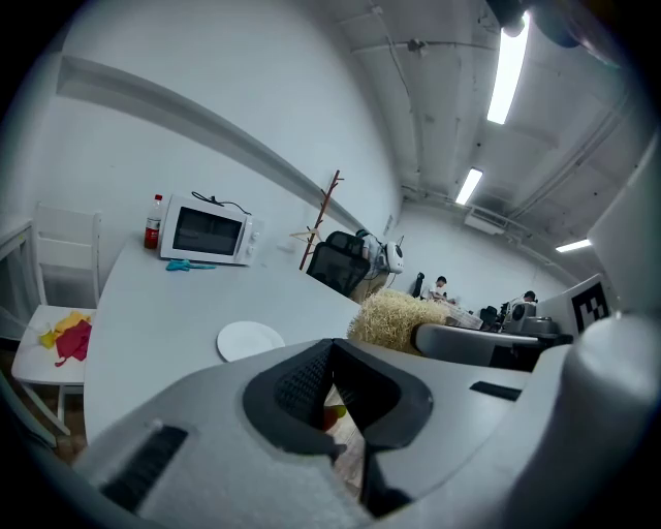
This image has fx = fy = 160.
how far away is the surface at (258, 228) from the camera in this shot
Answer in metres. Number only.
0.710

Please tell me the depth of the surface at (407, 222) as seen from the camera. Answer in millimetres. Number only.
4093

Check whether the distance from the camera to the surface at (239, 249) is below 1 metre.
yes

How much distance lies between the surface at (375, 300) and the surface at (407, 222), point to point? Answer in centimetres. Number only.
466.4

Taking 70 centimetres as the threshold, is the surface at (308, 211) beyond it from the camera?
yes

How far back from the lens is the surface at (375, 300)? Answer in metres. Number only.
0.135

